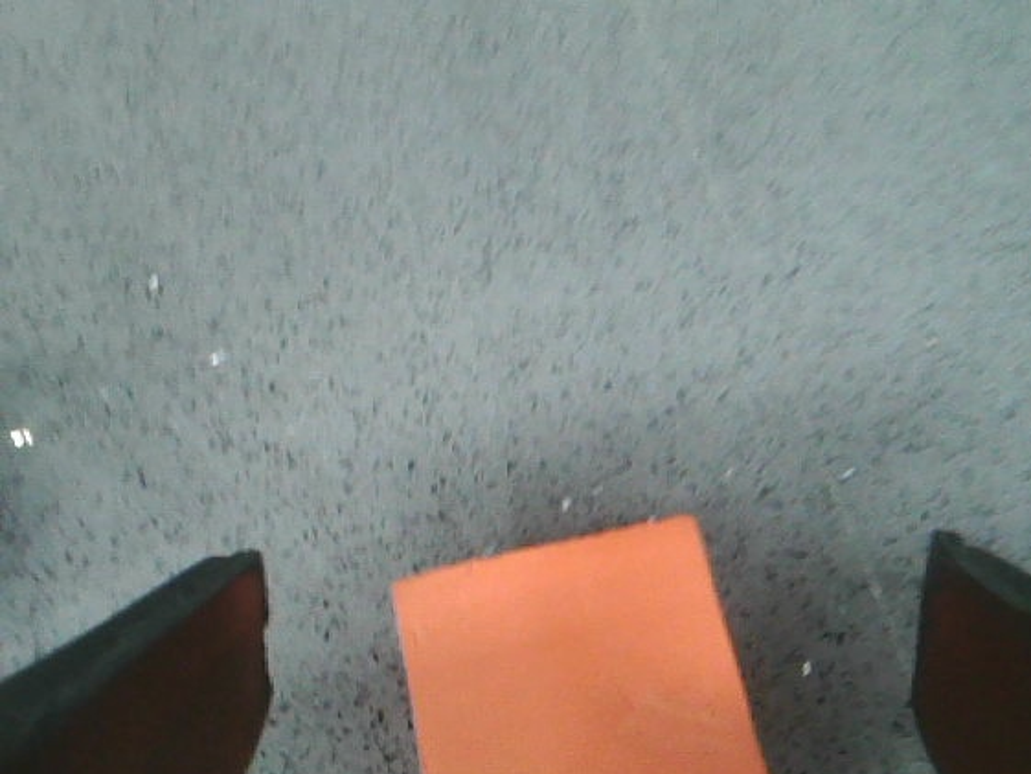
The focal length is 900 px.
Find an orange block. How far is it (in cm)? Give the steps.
Pixel: (590, 749)
Edge pixels: (422, 759), (742, 691)
Size in pixels = √((742 − 422)² + (759 − 691)²) = 327 px
True size ≈ 5.7 cm
Depth = focal length × true size / size in pixels = 900 × 5.7 / 327 = 15.7 cm
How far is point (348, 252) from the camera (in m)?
0.27
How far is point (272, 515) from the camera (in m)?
0.23
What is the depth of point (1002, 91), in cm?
31.0
